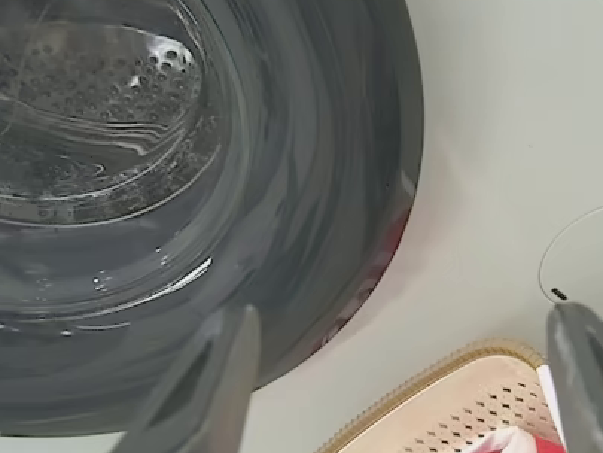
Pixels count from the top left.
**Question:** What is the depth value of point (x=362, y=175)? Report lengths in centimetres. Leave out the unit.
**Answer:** 44.3

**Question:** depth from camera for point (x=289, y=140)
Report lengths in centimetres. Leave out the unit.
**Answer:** 44.6

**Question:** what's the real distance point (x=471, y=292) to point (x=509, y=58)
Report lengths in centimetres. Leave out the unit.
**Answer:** 17.9

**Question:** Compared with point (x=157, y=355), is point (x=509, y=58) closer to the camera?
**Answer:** yes

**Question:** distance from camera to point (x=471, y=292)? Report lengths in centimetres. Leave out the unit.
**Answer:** 53.5

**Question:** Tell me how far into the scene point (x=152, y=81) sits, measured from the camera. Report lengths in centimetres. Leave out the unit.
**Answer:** 49.0

